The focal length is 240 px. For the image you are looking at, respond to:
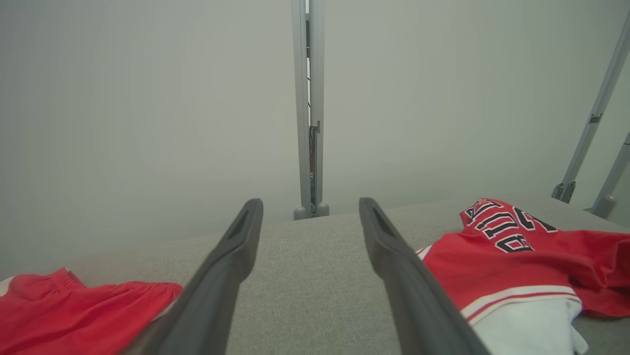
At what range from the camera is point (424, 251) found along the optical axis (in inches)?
11.96

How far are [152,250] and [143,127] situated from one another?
1.158 ft

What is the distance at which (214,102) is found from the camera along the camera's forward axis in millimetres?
604

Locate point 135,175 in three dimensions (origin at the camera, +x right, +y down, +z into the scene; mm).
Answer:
(-488, -36, 645)

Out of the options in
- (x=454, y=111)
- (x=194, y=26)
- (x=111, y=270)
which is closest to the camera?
(x=111, y=270)

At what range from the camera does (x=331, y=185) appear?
0.784m

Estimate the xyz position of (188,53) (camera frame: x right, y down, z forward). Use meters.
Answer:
(-0.294, -0.312, 0.550)

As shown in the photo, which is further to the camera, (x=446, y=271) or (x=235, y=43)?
(x=235, y=43)

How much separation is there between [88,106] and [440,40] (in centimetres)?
90.9

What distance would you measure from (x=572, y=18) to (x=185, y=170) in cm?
121.7

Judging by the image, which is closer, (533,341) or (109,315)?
(533,341)

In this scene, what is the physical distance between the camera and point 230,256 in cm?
7.2

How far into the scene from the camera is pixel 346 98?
2.199ft

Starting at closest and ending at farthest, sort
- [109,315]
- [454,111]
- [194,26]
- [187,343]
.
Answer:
[187,343] < [109,315] < [194,26] < [454,111]

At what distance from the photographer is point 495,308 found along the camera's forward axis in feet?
0.778

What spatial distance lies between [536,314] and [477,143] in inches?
28.09

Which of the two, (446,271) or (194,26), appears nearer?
(446,271)

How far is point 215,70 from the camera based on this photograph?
1.885 feet

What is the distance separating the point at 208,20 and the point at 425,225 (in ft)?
2.078

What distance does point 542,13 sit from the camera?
0.645 metres

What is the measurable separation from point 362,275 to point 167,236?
66.2cm

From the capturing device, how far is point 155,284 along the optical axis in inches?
11.12

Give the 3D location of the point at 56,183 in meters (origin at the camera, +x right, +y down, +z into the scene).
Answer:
(-0.690, -0.014, 0.612)
